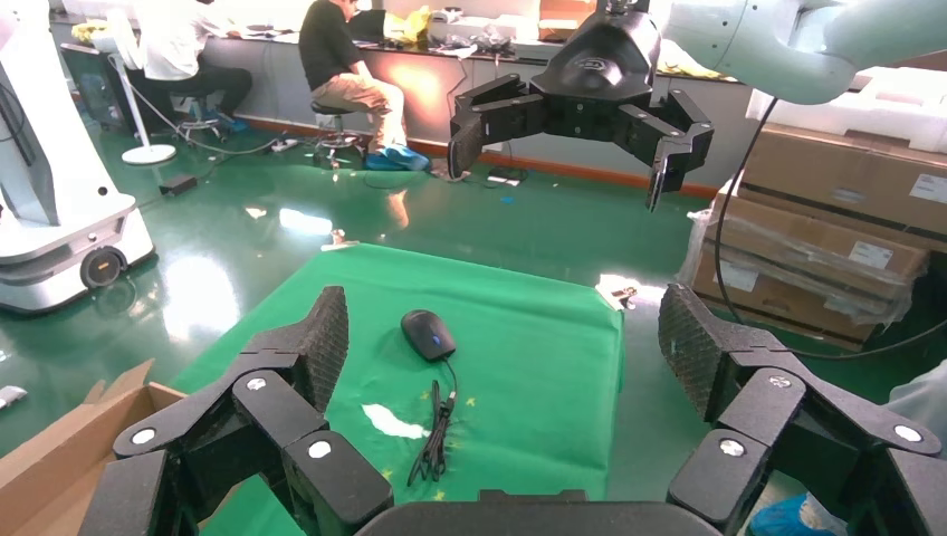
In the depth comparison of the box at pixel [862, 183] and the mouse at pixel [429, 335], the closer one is the mouse.
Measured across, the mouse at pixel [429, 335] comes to 6.0 centimetres.
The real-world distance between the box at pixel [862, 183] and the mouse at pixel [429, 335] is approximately 178.5 centimetres.
